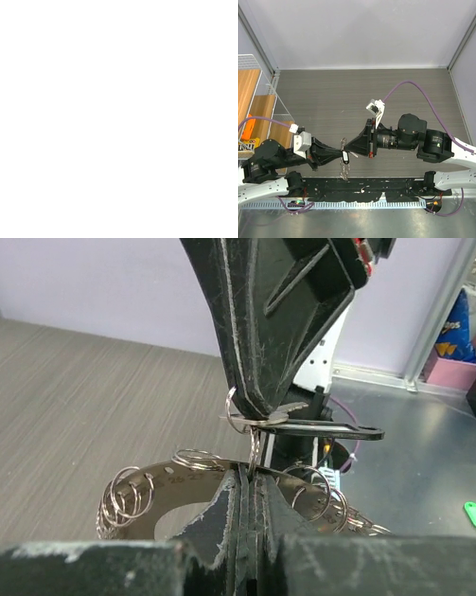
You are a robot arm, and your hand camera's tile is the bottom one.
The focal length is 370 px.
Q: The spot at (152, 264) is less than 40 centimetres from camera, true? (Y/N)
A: N
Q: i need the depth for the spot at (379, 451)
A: About 66.5 centimetres.
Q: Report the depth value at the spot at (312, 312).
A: Looks like 16.0 centimetres.
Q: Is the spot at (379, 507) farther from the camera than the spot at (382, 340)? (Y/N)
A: N
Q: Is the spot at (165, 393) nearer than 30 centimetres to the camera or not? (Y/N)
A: N
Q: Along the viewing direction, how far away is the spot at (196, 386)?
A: Roughly 76.8 centimetres from the viewpoint.
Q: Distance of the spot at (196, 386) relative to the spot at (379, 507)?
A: I'd say 41.8 centimetres.
